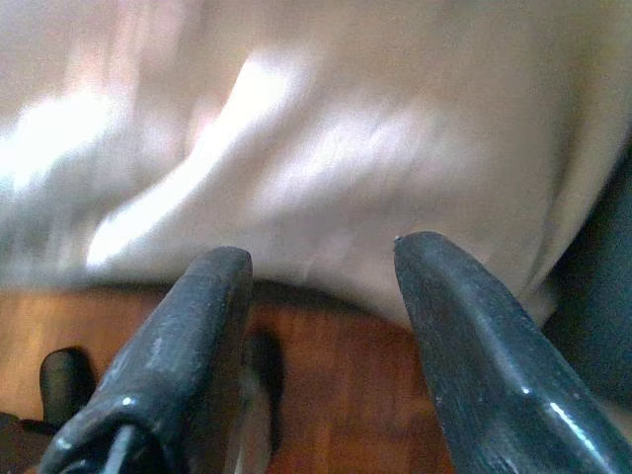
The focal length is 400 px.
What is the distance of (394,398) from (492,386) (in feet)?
2.05

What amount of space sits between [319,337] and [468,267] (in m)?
0.57

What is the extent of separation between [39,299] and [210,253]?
698 mm

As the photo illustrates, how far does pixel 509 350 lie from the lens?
0.193ft

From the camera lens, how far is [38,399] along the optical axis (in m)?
0.63

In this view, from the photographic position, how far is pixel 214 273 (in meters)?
0.08

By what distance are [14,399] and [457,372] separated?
2.620 feet

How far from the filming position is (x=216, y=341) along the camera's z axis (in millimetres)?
63

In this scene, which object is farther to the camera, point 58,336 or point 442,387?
point 58,336

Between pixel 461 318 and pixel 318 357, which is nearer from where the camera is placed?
pixel 461 318

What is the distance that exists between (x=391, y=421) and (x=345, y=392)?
0.287ft

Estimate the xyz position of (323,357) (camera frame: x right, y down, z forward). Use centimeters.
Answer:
(1.3, 19.9, 62.6)

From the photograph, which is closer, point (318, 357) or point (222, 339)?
point (222, 339)

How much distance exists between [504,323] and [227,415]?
0.05 m

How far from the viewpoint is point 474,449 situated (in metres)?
0.07

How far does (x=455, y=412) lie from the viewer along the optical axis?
7.2 centimetres

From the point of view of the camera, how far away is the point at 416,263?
8.6cm

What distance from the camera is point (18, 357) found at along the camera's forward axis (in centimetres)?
63.4

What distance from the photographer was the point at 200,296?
0.07 meters

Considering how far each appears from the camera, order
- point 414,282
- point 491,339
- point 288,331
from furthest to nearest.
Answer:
1. point 288,331
2. point 414,282
3. point 491,339

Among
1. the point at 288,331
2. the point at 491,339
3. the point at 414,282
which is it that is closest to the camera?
the point at 491,339

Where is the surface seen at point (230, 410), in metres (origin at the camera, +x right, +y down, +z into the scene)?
(-0.016, 0.034, 0.075)

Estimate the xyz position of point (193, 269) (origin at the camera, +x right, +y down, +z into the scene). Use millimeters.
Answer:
(-24, 7, 78)
